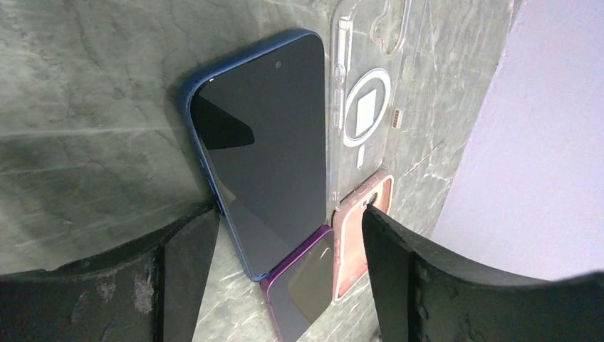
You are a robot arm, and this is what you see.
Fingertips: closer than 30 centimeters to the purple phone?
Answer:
Yes
